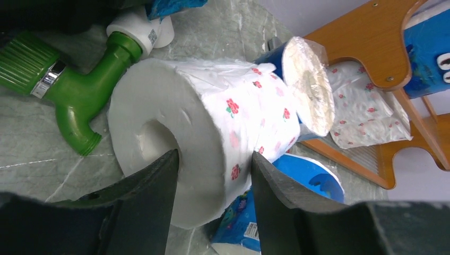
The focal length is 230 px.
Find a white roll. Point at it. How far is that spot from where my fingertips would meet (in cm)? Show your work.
Where the fingertips would meet: pixel (214, 155), depth ≈ 14.9 cm
White roll: pixel (175, 101), depth ≈ 13.1 cm
Forward = object depth − fingertip depth = 13.1 − 14.9 = -1.8 cm
Right of the fingertips ≈ -2.2 cm
Down from the fingertips ≈ -3.3 cm
Total distance = √(forward² + right² + down²) = √((-1.8)² + (-2.2)² + (-3.3)²) = 4.4 cm
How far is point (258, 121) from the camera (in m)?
0.154
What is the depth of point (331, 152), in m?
0.429
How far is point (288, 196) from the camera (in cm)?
7.8
